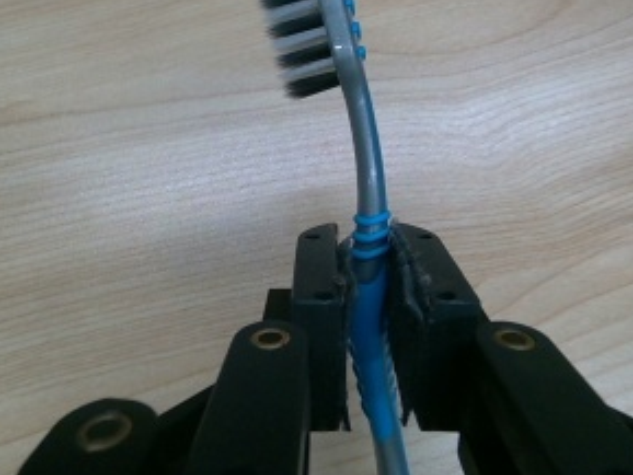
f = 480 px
Q1. What's the camera's distance to the spot at pixel (436, 136)?
A1. Estimated at 16.2 cm.

Q2. Which is the more faraway one, the spot at pixel (16, 259) or the spot at pixel (298, 355)?
A2. That's the spot at pixel (16, 259).

Q3. So how far away from us is the spot at pixel (25, 371) in this picture?
A3. I'd say 14.4 cm.

Q4. I need to know: is the spot at pixel (206, 77) over 30 cm from the camera? Reply YES or NO.
A4. NO

Q5. Estimate how far from the lens the spot at pixel (434, 60) is.
A5. Approximately 16.7 cm.

Q6. what is distance of the spot at pixel (382, 68) to the camera
A6. It's roughly 16.6 cm from the lens.

Q7. Roughly how far is the spot at pixel (206, 77) from the spot at pixel (382, 68) in the actual scene?
A7. ~6.1 cm

